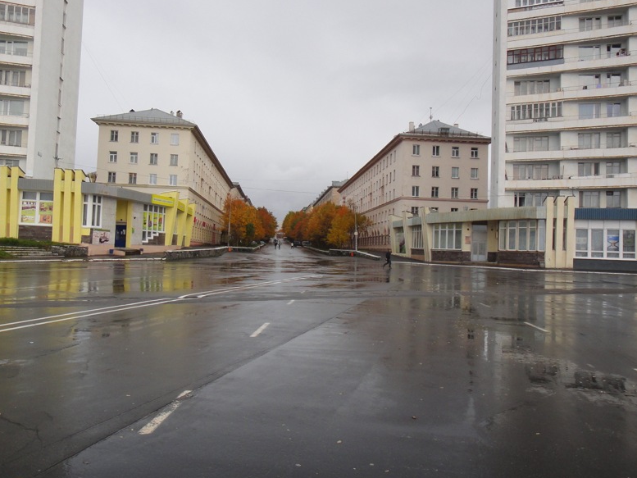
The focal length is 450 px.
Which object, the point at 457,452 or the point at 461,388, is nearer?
the point at 457,452

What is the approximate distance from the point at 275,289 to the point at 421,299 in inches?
215

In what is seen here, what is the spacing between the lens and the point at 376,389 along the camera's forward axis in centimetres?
545

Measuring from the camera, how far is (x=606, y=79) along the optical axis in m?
44.3

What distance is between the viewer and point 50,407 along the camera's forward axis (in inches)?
180

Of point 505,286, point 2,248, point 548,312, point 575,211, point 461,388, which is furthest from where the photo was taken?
point 575,211

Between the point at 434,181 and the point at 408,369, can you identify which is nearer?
the point at 408,369

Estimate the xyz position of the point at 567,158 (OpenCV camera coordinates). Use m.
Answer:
(24.28, -7.86, 44.28)

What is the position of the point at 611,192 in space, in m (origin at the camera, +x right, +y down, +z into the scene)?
(27.99, -4.50, 43.66)

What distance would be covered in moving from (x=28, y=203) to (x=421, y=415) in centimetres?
4087

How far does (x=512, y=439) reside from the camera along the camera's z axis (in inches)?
164

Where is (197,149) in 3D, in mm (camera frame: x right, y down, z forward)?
(-18443, -13574, 67425)

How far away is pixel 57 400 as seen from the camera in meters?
4.75

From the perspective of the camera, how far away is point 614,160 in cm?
4355

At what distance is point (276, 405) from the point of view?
480 cm

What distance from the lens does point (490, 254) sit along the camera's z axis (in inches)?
1818

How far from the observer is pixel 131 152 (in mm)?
60483

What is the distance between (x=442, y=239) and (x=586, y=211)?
44.5ft

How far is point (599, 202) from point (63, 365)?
4898cm

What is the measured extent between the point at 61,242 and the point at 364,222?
159ft

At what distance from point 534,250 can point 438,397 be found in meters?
39.2

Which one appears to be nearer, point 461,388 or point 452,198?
point 461,388

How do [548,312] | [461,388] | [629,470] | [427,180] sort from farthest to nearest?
[427,180], [548,312], [461,388], [629,470]
